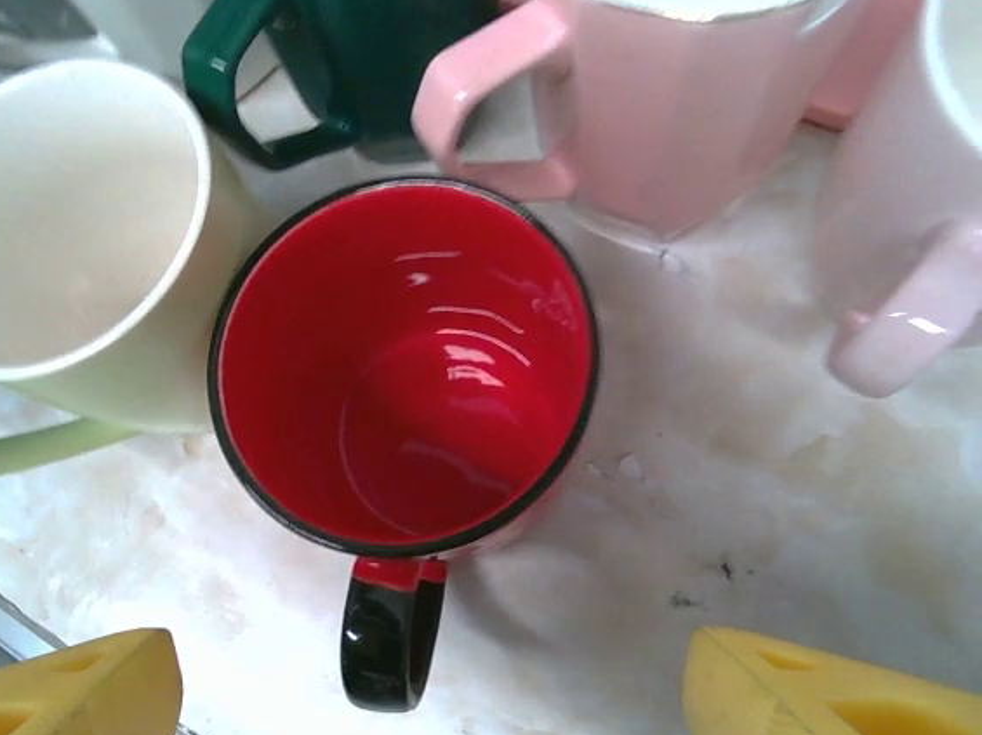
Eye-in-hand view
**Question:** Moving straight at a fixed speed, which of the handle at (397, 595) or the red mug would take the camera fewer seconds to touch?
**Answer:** the handle

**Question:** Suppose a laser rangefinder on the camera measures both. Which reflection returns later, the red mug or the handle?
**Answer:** the red mug

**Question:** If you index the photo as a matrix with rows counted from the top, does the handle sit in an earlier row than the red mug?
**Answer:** no

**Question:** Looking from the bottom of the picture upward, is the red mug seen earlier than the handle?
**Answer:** no

